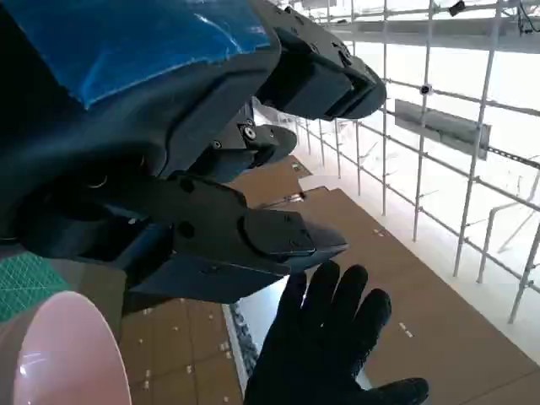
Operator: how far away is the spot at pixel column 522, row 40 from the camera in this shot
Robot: around 205.5 centimeters
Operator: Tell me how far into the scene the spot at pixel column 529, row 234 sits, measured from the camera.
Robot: around 252.7 centimeters
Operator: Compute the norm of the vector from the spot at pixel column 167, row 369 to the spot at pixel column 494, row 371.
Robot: around 219.5 centimeters
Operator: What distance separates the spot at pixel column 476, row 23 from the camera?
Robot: around 232.0 centimeters
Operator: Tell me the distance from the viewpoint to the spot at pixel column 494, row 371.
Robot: around 205.7 centimeters
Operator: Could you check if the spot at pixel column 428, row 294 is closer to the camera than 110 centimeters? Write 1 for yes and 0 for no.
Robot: 0
